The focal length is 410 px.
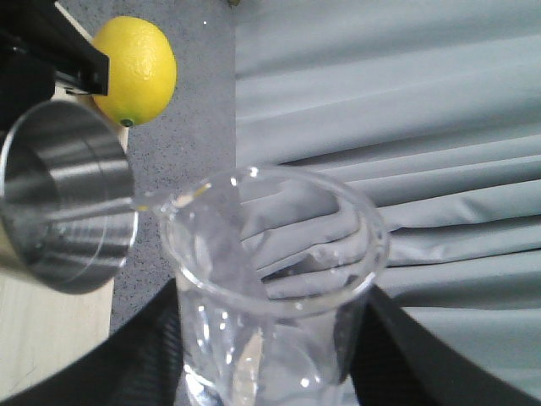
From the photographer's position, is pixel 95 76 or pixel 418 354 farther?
pixel 95 76

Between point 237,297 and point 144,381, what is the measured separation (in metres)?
0.023

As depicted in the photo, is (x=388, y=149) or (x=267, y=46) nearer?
(x=388, y=149)

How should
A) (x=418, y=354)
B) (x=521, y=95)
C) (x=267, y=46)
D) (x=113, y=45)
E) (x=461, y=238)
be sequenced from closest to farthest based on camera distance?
(x=418, y=354) < (x=113, y=45) < (x=461, y=238) < (x=521, y=95) < (x=267, y=46)

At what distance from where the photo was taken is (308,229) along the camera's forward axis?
0.131 meters

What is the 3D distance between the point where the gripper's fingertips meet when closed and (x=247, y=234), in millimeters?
48

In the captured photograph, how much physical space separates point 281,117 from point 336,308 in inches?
25.92

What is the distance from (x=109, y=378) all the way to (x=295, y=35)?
2.548 feet

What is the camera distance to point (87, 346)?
0.925 ft

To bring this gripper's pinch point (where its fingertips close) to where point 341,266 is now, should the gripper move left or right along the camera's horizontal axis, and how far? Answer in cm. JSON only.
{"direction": "right", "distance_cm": 2.0}

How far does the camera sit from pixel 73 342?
0.270 m

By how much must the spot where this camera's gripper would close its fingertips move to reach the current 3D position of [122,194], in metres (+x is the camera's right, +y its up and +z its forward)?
(-0.044, 0.032, 0.002)

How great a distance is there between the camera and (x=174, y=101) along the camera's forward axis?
1.667 ft

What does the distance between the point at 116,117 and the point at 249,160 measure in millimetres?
414

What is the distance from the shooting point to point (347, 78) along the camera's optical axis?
0.749 metres

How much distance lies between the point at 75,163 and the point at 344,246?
0.261ft

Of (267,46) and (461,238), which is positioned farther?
(267,46)

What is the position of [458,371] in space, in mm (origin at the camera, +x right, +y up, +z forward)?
(32, -31, 72)

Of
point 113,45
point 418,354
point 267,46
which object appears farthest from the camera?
point 267,46

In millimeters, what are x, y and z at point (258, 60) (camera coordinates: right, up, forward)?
(-29, 251, 781)

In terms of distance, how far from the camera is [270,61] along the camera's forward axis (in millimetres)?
776

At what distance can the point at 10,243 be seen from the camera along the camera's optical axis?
0.082 meters

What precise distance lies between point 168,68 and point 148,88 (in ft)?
0.093

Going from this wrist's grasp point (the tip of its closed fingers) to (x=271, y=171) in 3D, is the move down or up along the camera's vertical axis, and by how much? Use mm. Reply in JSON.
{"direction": "up", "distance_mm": 37}

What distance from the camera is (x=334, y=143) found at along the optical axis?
679 mm

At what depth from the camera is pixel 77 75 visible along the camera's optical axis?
0.586ft

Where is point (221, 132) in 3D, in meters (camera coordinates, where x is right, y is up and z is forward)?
(-0.083, 0.098, 0.656)
